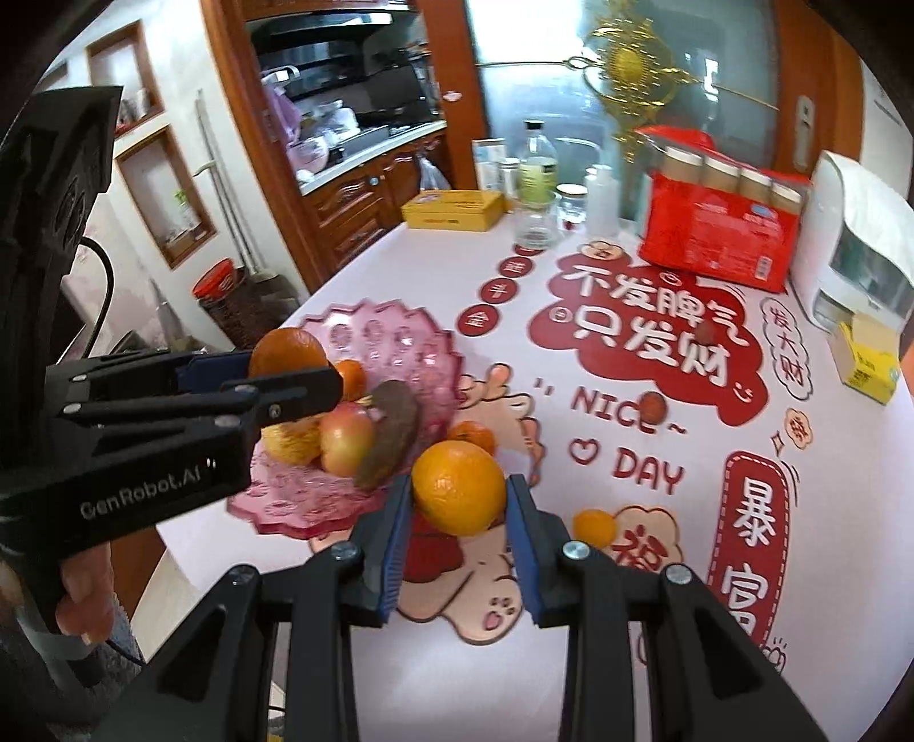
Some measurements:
Query: If the image is cropped to the columns between its right edge and the paler orange seen at x=458, y=486's center, is the red package's center inside the crop?
Result: Yes.
Query: Which side edge of the image is the paler orange seen at x=458, y=486 not nearer to than the red package, left or right?
Result: Right.
Query: Would the red package need a longer hook than the paler orange seen at x=458, y=486 to pull it in to the camera?
Result: Yes.
Query: If the image is revealed gradually from the bottom up, which of the red package or the small red fruit seen at x=652, y=407 appears last?
Result: The red package.
